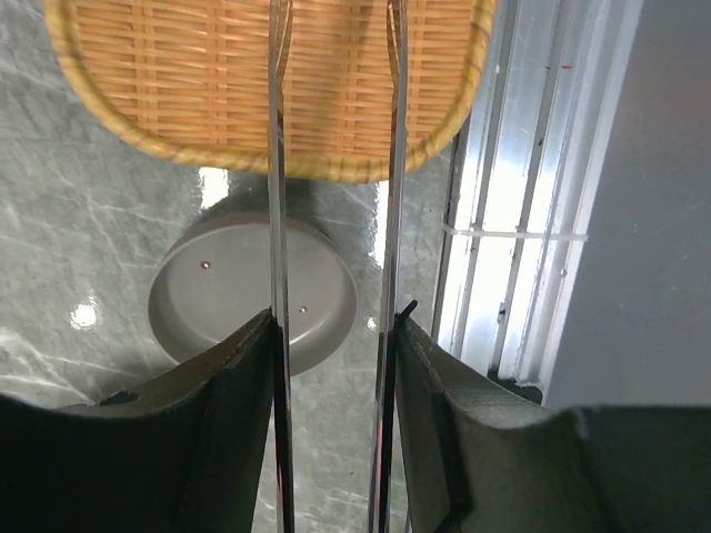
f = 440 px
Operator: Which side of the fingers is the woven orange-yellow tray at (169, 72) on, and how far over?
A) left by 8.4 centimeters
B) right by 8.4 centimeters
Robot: A)
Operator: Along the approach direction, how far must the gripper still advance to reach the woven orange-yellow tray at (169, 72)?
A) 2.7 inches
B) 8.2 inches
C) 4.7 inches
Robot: C)
